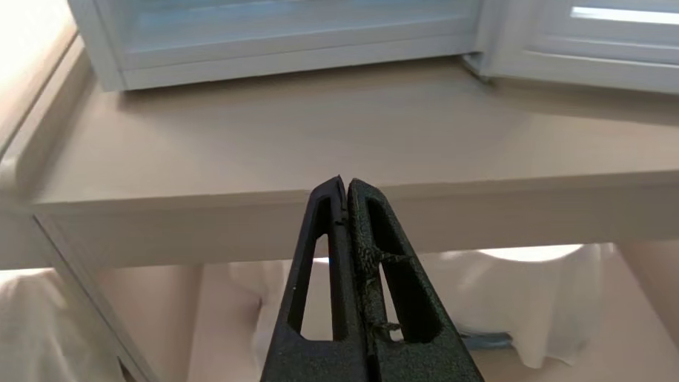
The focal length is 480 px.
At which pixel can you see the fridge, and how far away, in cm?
(290,33), 44.6 cm

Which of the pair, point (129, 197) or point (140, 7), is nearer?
point (129, 197)

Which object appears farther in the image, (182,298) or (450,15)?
(182,298)

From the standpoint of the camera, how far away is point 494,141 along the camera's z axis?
0.421 m

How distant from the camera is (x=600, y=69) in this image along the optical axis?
428mm

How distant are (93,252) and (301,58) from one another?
0.261 metres

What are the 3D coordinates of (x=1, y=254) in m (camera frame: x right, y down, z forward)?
(-0.307, 0.058, 0.414)

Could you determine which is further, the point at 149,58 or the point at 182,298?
the point at 182,298

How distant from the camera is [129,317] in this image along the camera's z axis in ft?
1.805

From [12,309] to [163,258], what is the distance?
39.8 cm

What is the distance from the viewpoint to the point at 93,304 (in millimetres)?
493

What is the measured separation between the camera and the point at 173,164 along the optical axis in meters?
0.397

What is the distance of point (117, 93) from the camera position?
47.0 centimetres

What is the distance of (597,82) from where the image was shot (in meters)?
0.435

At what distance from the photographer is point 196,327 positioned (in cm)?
82.1

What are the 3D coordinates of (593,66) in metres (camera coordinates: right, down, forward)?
(0.211, -0.103, 0.428)

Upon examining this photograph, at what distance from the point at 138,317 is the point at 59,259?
17.1cm

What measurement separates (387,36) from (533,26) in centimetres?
12.4
